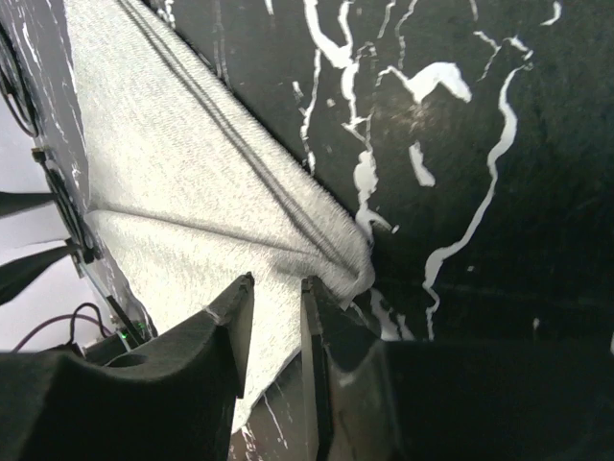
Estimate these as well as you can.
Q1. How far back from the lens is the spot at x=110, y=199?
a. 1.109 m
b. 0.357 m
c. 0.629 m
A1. b

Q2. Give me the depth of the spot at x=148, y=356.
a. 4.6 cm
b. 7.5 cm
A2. b

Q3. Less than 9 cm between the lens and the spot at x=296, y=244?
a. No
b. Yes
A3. a

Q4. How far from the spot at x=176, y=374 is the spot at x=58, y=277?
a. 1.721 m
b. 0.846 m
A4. b

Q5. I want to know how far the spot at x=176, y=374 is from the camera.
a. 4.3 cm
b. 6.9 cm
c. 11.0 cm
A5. b

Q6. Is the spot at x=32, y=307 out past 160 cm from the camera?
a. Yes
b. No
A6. b

